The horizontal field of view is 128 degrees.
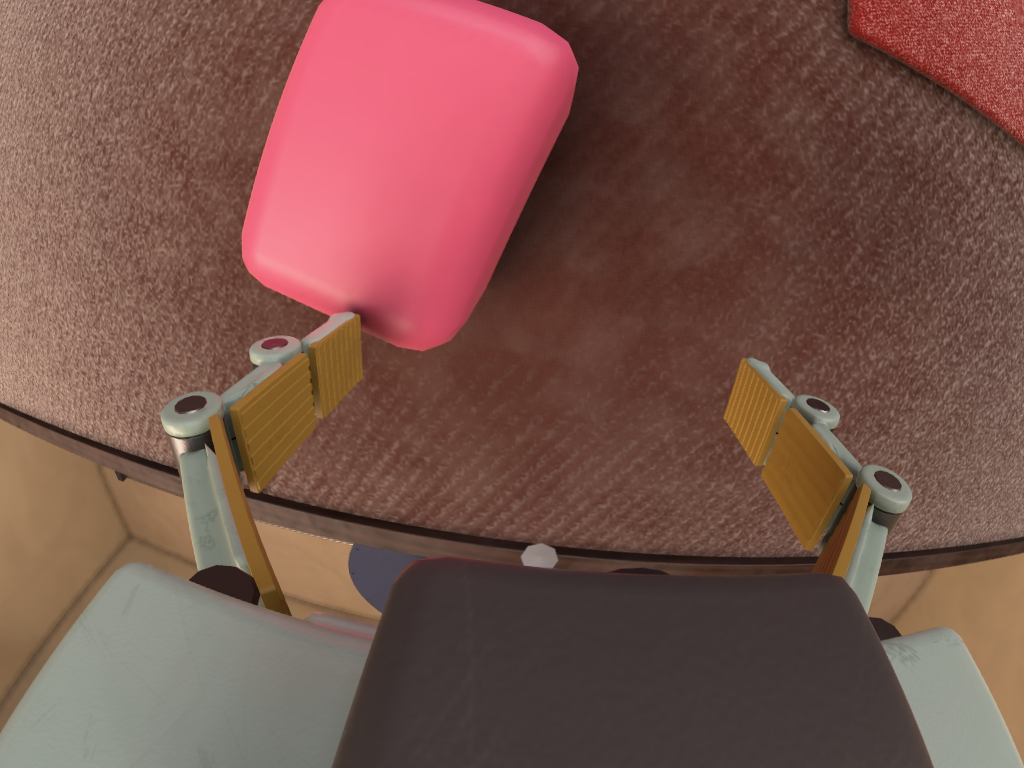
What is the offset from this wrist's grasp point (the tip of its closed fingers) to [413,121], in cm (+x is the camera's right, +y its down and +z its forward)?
(-5.6, -9.7, -4.4)

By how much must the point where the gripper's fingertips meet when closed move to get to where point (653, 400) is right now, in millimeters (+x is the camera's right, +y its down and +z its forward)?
(91, 21, 132)

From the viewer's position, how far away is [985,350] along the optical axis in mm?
279

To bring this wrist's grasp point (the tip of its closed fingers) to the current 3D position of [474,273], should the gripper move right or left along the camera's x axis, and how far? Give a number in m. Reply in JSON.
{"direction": "left", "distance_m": 0.033}

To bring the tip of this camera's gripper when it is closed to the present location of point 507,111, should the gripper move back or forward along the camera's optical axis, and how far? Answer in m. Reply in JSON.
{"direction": "back", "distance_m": 0.046}

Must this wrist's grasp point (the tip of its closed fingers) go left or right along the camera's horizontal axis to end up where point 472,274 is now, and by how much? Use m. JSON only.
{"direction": "left", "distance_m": 0.034}

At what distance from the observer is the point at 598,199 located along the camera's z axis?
10.95 inches

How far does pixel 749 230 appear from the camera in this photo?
0.900ft

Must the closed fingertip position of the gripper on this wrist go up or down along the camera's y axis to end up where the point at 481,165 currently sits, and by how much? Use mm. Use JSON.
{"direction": "up", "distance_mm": 79}

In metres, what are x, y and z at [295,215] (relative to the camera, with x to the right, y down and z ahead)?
(-0.097, -0.076, 0.181)

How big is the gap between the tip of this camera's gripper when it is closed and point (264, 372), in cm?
12.0

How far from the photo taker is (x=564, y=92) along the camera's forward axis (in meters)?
0.162

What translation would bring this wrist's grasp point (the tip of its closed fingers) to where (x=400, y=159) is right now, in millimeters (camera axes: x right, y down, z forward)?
(-62, -83, -36)

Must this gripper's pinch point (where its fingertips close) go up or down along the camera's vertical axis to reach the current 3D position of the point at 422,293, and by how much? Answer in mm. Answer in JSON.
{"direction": "up", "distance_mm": 31}

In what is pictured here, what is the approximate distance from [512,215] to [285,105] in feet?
0.387

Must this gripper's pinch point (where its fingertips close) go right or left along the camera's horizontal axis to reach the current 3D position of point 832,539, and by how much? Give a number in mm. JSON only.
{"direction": "right", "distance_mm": 81}

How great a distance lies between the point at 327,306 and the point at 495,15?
0.151 metres

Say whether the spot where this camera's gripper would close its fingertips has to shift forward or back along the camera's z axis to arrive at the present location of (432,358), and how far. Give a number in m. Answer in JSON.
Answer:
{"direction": "forward", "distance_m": 0.134}

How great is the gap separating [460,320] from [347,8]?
155mm

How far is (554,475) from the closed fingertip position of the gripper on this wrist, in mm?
191
